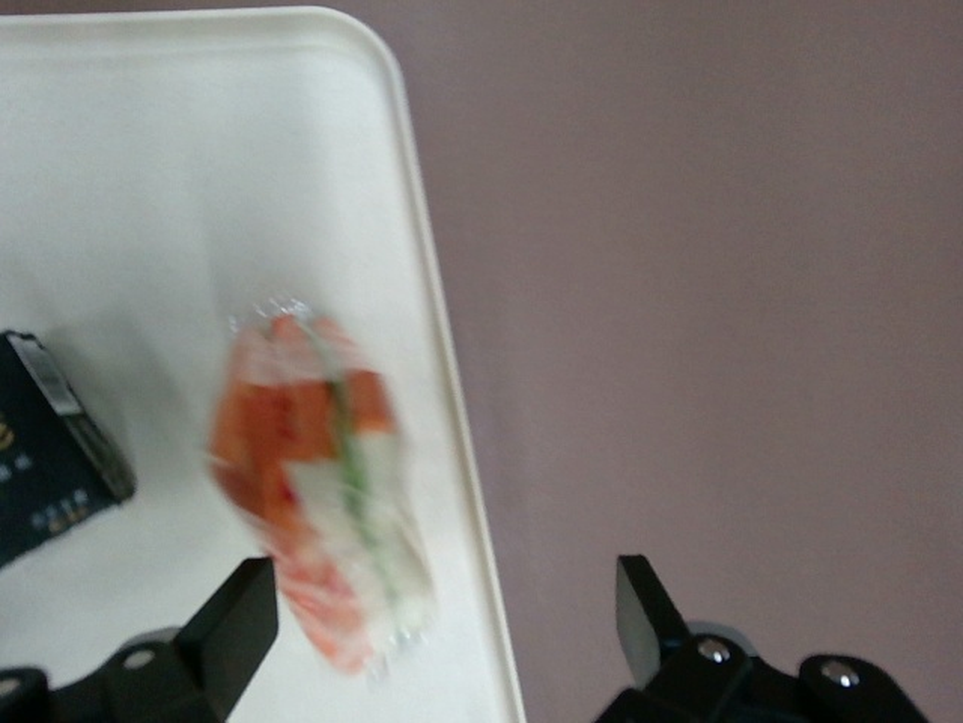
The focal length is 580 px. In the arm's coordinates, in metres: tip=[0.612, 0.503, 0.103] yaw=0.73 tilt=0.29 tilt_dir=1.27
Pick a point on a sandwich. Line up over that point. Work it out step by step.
Sandwich: at (319, 482)
Spot straight below the gripper: (408, 487)
Gap right in the picture ≈ -0.037 m
Gap up in the picture ≈ 0.011 m
Picture right, in the arm's axes = (cos(yaw), sin(yaw)) = (cos(0.73), sin(0.73)) = (0.745, 0.667)
Picture up, in the arm's axes = (-sin(yaw), cos(yaw)) = (-0.667, 0.745)
Move = gap right × picture right + gap up × picture up = -0.037 × (0.745, 0.667) + 0.011 × (-0.667, 0.745) = (-0.035, -0.016) m
Target = tip + move = (0.612, 0.503) + (-0.035, -0.016) = (0.577, 0.487) m
Length of the move = √((-0.035)² + (-0.016)²) = 0.038 m
Lined up already (within 0.02 m)? 0.038 ≥ 0.02, so no
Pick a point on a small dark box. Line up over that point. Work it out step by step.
Small dark box: at (53, 452)
Spot straight below the gripper: (408, 487)
Gap right in the picture ≈ -0.126 m
Gap up in the picture ≈ 0.027 m
Picture right, in the arm's axes = (cos(yaw), sin(yaw)) = (cos(0.73), sin(0.73)) = (0.745, 0.667)
Picture up, in the arm's axes = (-sin(yaw), cos(yaw)) = (-0.667, 0.745)
Move = gap right × picture right + gap up × picture up = -0.126 × (0.745, 0.667) + 0.027 × (-0.667, 0.745) = (-0.112, -0.064) m
Target = tip + move = (0.612, 0.503) + (-0.112, -0.064) = (0.500, 0.439) m
Length of the move = √((-0.112)² + (-0.064)²) = 0.129 m
Lined up already (within 0.02 m)? 0.129 ≥ 0.02, so no
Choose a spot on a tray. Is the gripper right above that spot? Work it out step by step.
Tray: at (181, 181)
Spot straight below the gripper: (408, 487)
Gap right in the picture ≈ -0.092 m
Gap up in the picture ≈ 0.133 m
Picture right, in the arm's axes = (cos(yaw), sin(yaw)) = (cos(0.73), sin(0.73)) = (0.745, 0.667)
Picture up, in the arm's axes = (-sin(yaw), cos(yaw)) = (-0.667, 0.745)
Move = gap right × picture right + gap up × picture up = -0.092 × (0.745, 0.667) + 0.133 × (-0.667, 0.745) = (-0.157, 0.038) m
Target = tip + move = (0.612, 0.503) + (-0.157, 0.038) = (0.455, 0.541) m
Length of the move = √((-0.157)² + 0.038²) = 0.162 m
Lined up (within 0.02 m)? 0.162 ≥ 0.02, so no
